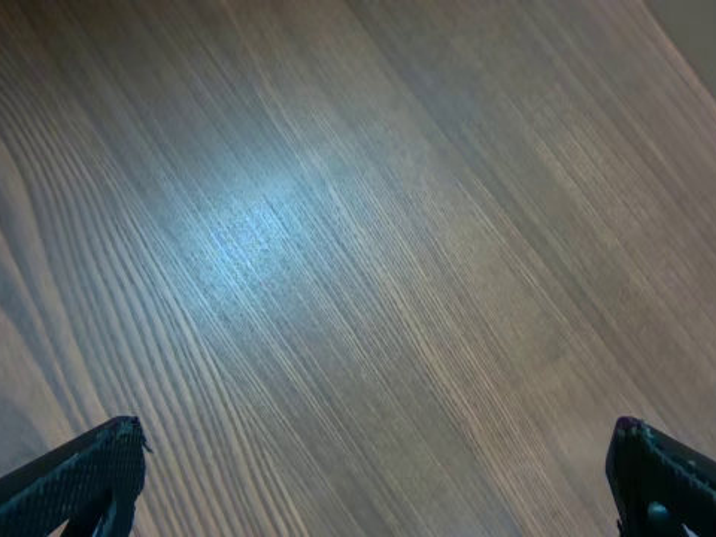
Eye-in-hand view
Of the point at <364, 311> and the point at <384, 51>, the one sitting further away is the point at <384, 51>.
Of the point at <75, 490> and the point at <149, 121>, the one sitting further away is the point at <149, 121>.
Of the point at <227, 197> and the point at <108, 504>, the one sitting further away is the point at <227, 197>.
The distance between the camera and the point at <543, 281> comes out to 37.1 centimeters.
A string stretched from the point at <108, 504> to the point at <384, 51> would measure 39.1 centimeters.
